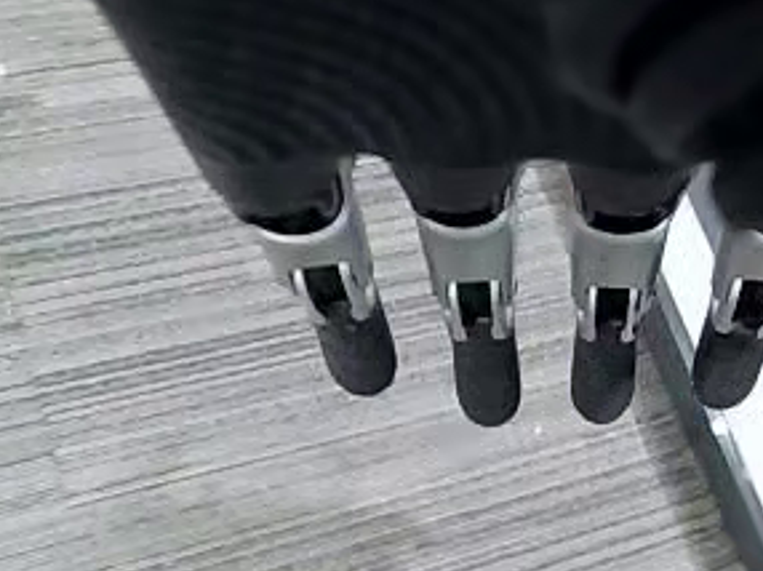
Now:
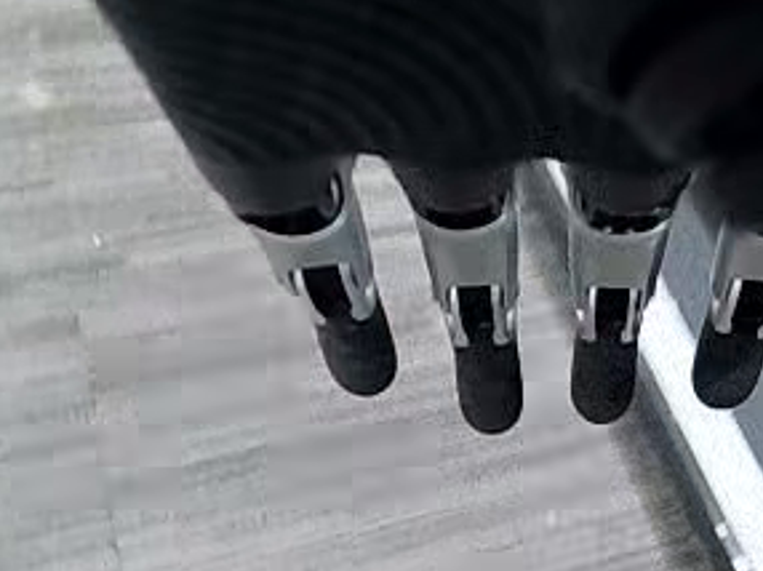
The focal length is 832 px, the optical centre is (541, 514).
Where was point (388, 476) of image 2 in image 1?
hidden
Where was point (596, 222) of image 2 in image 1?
on the gripper
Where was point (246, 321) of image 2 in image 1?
[189, 185]
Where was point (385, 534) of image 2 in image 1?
[361, 446]
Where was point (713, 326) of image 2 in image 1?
on the gripper
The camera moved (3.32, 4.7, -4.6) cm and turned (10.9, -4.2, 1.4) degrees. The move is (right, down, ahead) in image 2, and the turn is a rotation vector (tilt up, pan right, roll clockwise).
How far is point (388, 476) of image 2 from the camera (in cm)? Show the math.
In image 1: hidden, so can't triangulate
Depth by eye ≈ 60.3 cm
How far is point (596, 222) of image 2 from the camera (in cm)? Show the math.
In image 1: it moves with the camera, so can't triangulate
Depth by eye ≈ 12.8 cm
